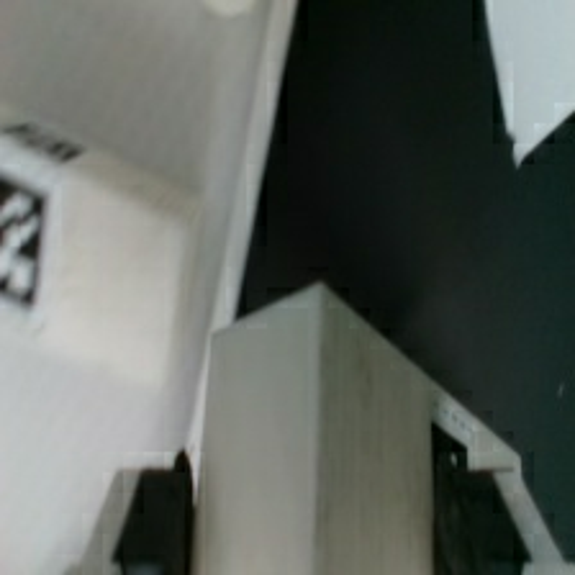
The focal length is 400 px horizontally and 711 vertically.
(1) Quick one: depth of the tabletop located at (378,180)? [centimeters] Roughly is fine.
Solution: 16
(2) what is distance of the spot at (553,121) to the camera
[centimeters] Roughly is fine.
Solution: 16
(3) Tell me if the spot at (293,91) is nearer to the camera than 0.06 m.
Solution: No.
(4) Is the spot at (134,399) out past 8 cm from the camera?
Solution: Yes.
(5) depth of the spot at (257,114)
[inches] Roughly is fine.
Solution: 5
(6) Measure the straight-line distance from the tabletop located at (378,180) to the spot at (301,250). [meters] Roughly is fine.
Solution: 0.03
